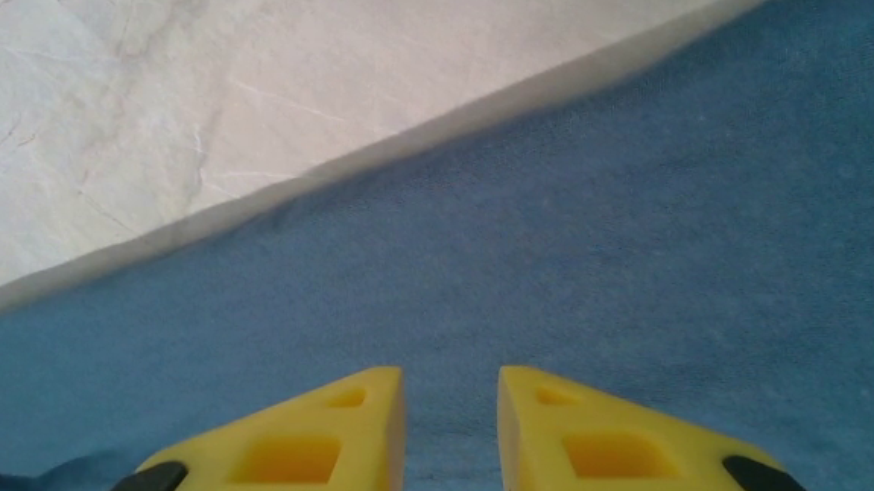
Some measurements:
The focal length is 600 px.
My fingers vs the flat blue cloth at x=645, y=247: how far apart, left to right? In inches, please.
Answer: right by 1.9 inches
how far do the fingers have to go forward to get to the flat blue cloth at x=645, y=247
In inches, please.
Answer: roughly 2.1 inches
